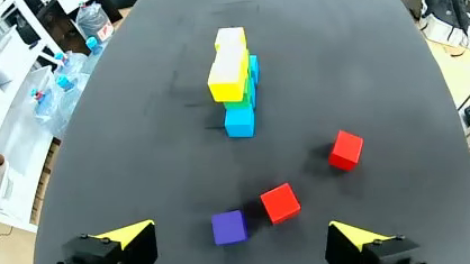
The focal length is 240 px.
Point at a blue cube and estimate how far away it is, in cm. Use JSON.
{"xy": [237, 117], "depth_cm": 27.3}
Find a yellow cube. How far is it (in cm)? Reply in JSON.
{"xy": [231, 35], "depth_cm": 25.7}
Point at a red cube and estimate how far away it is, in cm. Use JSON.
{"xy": [348, 145], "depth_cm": 23.9}
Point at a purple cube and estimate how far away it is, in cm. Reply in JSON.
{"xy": [227, 224], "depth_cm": 22.1}
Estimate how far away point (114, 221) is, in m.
0.267
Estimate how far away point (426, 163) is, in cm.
23.7
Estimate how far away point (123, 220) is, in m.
0.267
